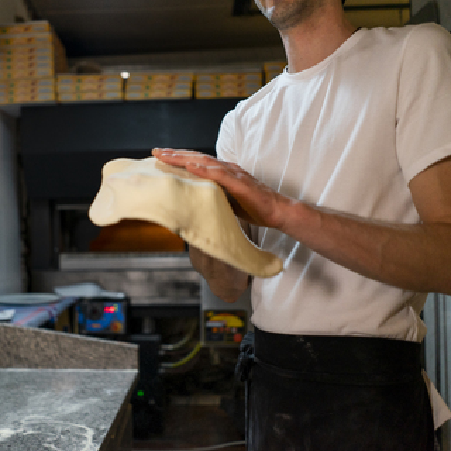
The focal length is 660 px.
Input: What distance is the stretched dough at (179, 210) from the camera at? In inches, please. Format: JSON
Output: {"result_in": 34.3}
Input: I need to know which is nearer the camera, the spot at pixel (274, 150) or the stack of pizza box at (23, 62). Format: JSON
Output: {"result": "spot at pixel (274, 150)"}
Input: Answer this for the image: the man's white t-shirt closer to the camera than the spot at pixel (436, 260)? Format: JSON
Output: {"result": false}
Input: Depth estimate for the spot at pixel (392, 97), please. In inches, please. Format: JSON
Output: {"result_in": 41.0}
